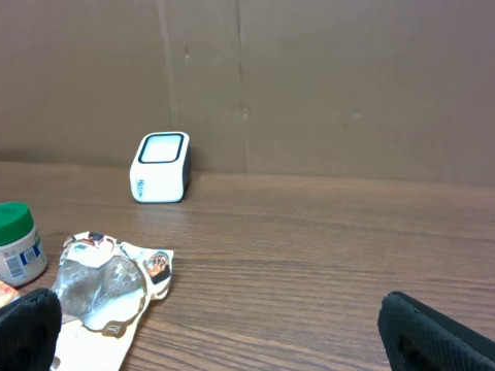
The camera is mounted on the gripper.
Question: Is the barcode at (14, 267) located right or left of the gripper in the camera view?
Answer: left

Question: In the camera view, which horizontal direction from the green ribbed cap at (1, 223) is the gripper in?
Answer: right

